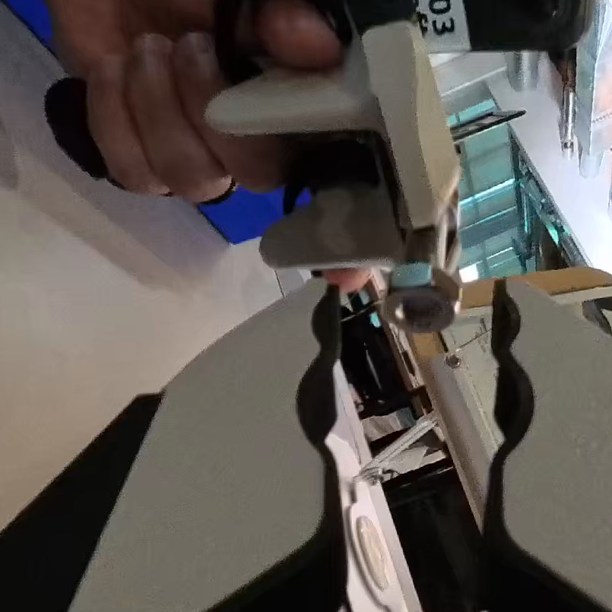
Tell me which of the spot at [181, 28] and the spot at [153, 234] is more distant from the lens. the spot at [153, 234]
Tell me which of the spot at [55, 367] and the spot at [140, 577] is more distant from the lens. the spot at [55, 367]
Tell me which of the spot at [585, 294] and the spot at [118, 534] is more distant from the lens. the spot at [585, 294]
